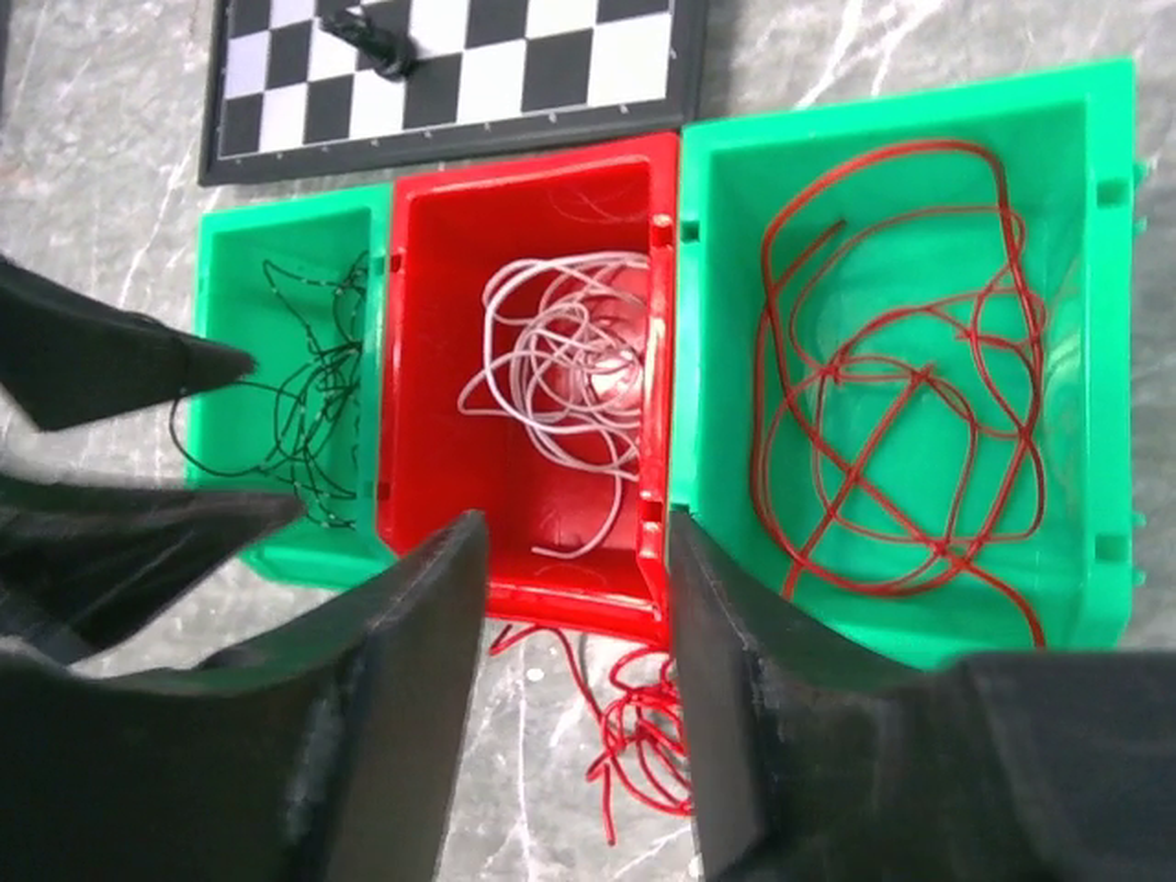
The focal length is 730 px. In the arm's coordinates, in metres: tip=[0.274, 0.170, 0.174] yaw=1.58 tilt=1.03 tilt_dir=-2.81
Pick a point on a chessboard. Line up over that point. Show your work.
Chessboard: pixel (517, 74)
Spot straight below the gripper: (575, 526)
Offset right in the image: about -0.111 m
Offset up in the image: about 0.198 m
Image right, in the arm's axes = (cos(yaw), sin(yaw)) = (cos(1.58), sin(1.58)) = (-0.009, 1.000)
Image up, in the arm's axes = (-sin(yaw), cos(yaw)) = (-1.000, -0.009)
Move = offset right * image right + offset up * image up = -0.111 * (-0.009, 1.000) + 0.198 * (-1.000, -0.009) = (-0.197, -0.113) m
Goal = tip + move = (0.274, 0.170) + (-0.197, -0.113) = (0.077, 0.057) m
Distance to move = sqrt((-0.197)^2 + (-0.113)^2) = 0.227 m
Lined up before moving (within 0.02 m)? 0.227 >= 0.02, so no
